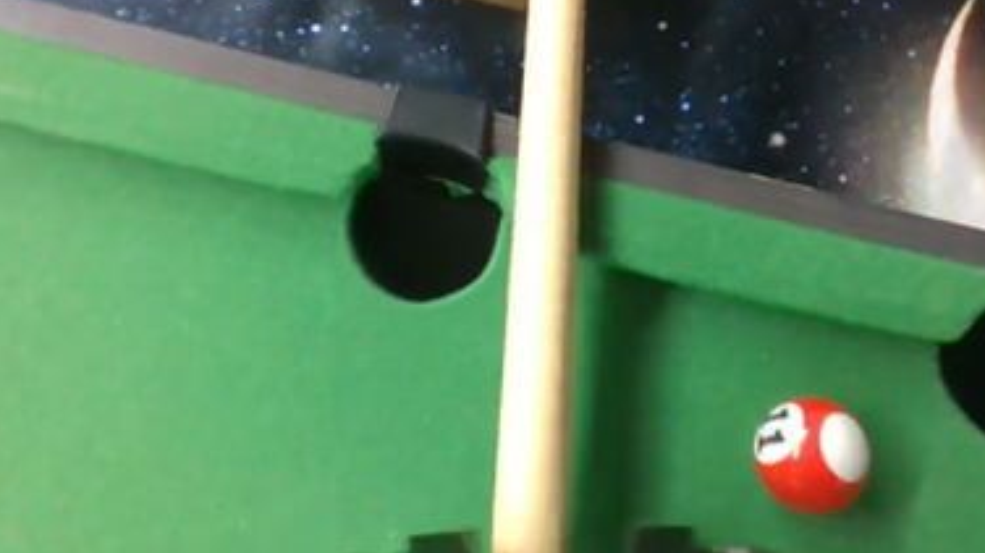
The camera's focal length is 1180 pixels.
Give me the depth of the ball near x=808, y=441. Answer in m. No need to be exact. Approx. 0.25 m.
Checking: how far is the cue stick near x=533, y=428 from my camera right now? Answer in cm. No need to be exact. Approx. 22 cm.
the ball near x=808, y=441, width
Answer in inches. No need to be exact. Approx. 1 in.
